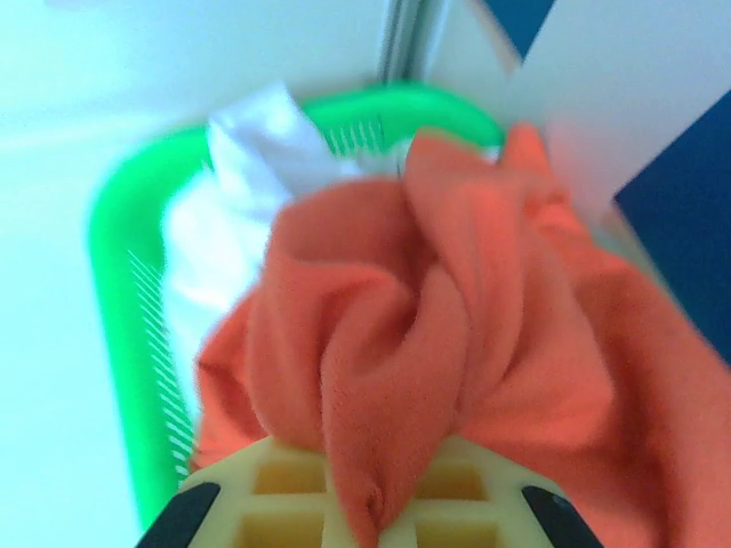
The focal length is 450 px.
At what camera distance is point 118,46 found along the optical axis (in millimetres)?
328

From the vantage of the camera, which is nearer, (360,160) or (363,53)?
(360,160)

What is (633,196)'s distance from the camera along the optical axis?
0.807ft

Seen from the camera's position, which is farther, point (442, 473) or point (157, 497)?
point (157, 497)

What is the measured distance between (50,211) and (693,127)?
42.6 centimetres

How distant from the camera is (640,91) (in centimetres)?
22.4

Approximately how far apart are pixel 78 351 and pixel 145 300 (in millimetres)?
113

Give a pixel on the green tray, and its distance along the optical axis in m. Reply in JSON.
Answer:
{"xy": [115, 228], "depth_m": 0.250}

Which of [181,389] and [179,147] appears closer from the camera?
[181,389]

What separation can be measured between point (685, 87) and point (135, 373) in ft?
0.96

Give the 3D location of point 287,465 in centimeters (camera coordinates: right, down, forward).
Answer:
(-1.2, 3.1, 7.2)

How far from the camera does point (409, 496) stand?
6.2 centimetres

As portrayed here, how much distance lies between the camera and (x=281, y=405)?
0.261 feet

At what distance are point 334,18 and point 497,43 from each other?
139 millimetres

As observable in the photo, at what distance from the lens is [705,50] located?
19.2cm

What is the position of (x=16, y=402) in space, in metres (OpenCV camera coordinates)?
(-0.229, 0.085, 0.294)

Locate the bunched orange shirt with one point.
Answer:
(377, 309)

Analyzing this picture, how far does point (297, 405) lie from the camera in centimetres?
7.8

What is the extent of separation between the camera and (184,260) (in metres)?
0.25
